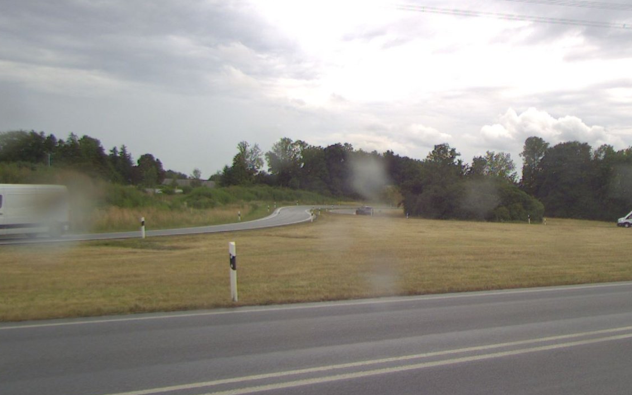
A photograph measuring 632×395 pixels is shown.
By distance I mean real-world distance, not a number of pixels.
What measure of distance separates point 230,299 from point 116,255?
1067cm

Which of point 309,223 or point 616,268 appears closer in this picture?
point 616,268

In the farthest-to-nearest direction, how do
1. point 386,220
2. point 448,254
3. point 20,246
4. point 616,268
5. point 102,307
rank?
point 386,220, point 20,246, point 448,254, point 616,268, point 102,307

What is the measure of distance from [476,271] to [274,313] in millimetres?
7869

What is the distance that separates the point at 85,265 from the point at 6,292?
4246 mm

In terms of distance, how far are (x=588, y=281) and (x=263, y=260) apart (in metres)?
9.50

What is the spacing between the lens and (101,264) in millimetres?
15867

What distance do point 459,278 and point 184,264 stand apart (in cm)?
767

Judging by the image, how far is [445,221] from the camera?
55.0 metres

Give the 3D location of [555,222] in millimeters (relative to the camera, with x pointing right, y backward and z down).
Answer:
(25115, -54608, 2473)

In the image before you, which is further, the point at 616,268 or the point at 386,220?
the point at 386,220

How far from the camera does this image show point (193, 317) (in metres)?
8.36

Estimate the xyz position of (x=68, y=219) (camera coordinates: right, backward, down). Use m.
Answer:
(-12.77, -31.07, 1.15)

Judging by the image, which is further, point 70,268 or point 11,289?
point 70,268

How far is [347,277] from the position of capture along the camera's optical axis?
538 inches

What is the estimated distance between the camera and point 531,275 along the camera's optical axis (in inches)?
565

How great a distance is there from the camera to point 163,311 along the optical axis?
28.5ft

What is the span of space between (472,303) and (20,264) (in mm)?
11826

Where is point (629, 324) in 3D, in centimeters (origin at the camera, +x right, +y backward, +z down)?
(440, -713, 172)

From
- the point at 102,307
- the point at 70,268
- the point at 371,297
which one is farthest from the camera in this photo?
the point at 70,268

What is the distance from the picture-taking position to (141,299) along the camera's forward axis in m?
10.4

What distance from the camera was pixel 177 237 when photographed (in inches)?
1188

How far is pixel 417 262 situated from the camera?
656 inches
